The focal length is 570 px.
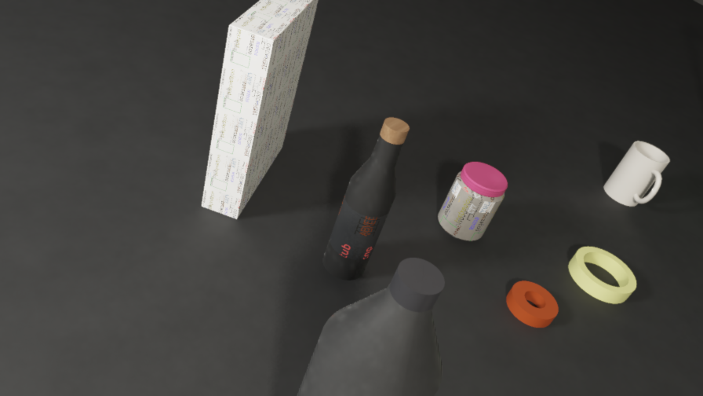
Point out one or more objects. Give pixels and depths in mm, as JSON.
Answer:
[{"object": "bottle", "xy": [366, 206], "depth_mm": 685}, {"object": "mug", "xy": [637, 174], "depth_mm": 1103}]

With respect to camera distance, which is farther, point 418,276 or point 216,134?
point 216,134

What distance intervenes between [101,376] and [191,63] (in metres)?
0.694

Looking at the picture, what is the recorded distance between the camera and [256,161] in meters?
0.789

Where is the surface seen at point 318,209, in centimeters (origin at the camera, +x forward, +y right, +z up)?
(86.3, -5.0, -1.7)

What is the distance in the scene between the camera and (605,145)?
1340 mm

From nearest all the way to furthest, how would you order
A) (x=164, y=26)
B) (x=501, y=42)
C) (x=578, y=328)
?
1. (x=578, y=328)
2. (x=164, y=26)
3. (x=501, y=42)

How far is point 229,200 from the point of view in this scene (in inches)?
30.66

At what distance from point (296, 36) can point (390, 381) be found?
52.2 centimetres

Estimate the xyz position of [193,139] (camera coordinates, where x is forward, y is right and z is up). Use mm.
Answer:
(911, -254, 94)

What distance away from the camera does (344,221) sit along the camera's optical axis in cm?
71.4

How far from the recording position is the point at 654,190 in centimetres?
107.5

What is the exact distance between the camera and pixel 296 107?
1.080 m

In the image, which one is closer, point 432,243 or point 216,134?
point 216,134

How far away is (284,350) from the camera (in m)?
0.650

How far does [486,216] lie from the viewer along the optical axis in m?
0.869

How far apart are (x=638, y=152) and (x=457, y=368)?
2.130 feet

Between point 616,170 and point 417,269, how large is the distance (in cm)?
94.5
